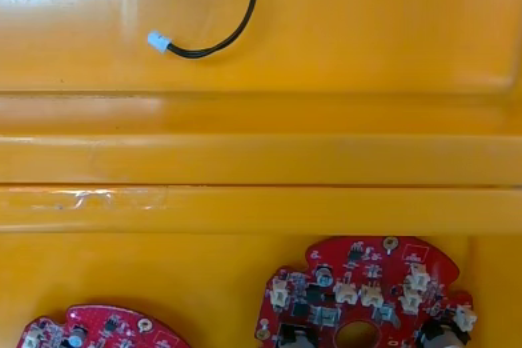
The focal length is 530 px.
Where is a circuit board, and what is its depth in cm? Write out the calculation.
Pixel: (358, 308)
Opposite edges: (259, 316), (474, 316)
Span in pixels = 474 − 259 = 215 px
Real span ≈ 9.0 cm
Distance = focal length × real span / span in pixels = 530 × 9.0 / 215 = 22.2 cm
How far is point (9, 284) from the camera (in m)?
0.23
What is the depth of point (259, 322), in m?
0.23
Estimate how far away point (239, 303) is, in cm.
23.7
